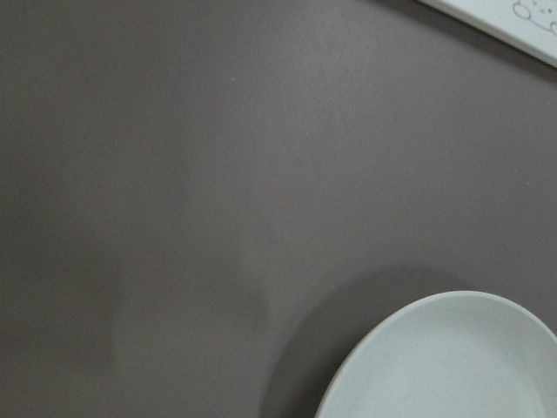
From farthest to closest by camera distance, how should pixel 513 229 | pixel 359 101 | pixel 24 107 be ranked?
1. pixel 513 229
2. pixel 359 101
3. pixel 24 107

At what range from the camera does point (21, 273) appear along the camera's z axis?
17.9 centimetres

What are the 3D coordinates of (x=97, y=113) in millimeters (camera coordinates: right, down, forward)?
(-91, -49, 201)

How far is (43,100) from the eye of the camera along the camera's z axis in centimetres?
19.4

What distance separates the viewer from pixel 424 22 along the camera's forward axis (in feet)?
0.941

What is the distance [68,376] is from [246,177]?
0.127 meters

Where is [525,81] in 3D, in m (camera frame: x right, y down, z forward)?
(0.191, -0.101, 0.313)

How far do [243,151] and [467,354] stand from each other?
0.183m

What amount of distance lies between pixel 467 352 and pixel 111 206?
22.1 cm

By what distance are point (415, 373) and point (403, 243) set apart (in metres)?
0.075

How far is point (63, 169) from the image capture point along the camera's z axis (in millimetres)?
192

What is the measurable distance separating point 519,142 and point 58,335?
0.320 metres

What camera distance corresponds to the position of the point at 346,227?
238mm

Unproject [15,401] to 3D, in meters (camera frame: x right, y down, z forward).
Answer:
(-0.112, 0.081, 0.171)

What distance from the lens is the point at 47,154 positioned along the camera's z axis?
0.626ft

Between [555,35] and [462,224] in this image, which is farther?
[555,35]

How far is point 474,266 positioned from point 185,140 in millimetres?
200

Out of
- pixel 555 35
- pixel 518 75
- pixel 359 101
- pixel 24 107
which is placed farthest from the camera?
pixel 555 35

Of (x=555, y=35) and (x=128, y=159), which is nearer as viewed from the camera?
(x=128, y=159)

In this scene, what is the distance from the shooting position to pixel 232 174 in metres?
0.220

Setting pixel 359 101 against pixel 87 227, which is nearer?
pixel 87 227

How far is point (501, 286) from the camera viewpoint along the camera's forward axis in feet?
0.891

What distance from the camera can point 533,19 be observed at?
327mm
